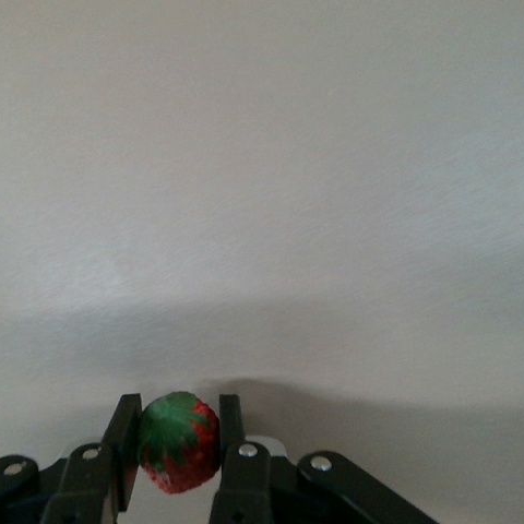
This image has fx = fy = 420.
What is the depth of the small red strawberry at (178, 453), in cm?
13.0
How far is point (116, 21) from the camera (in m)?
0.202
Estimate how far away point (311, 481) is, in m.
0.103
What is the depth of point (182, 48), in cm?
19.1
